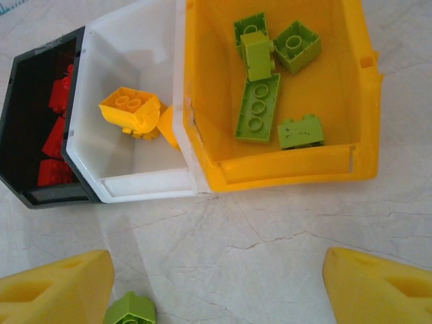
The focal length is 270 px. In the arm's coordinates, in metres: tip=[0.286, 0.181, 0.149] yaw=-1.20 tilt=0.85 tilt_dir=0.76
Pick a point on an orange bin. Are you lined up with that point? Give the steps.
Orange bin: at (290, 169)
Going straight down, the gripper lands at: (285, 253)
Error right in the picture ~ 0.016 m
Error up in the picture ~ 0.059 m
Picture right, in the arm's axes = (cos(yaw), sin(yaw)) = (cos(-1.20), sin(-1.20)) = (0.362, -0.932)
Picture up, in the arm's axes = (-sin(yaw), cos(yaw)) = (0.932, 0.362)
Move = error right * picture right + error up * picture up = 0.016 * (0.362, -0.932) + 0.059 * (0.932, 0.362) = (0.061, 0.006) m
New position = tip + move = (0.286, 0.181) + (0.061, 0.006) = (0.347, 0.187) m
Distance to move = sqrt(0.061**2 + 0.006**2) = 0.061 m
Lined up (within 0.02 m)? 0.061 >= 0.02, so no
